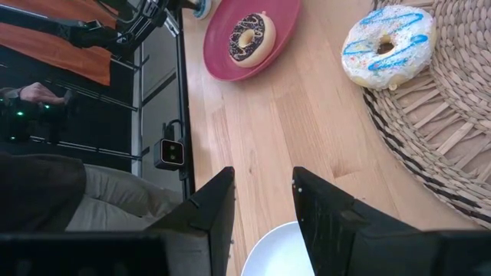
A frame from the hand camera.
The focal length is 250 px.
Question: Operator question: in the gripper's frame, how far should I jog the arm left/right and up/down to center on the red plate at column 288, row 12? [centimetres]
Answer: 5.3 centimetres right, then 9.9 centimetres up

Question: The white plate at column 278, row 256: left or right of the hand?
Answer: right

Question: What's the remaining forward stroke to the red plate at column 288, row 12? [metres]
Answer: about 0.307 metres

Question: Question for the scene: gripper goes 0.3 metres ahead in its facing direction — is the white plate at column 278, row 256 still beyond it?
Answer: no

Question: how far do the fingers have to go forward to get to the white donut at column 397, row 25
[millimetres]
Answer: about 161 millimetres

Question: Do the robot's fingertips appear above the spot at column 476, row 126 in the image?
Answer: no

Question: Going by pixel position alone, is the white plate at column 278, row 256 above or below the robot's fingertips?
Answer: below

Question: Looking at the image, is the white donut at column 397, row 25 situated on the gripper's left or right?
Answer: right

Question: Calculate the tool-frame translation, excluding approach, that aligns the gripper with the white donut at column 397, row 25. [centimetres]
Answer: 13.6 centimetres right, then 7.3 centimetres up

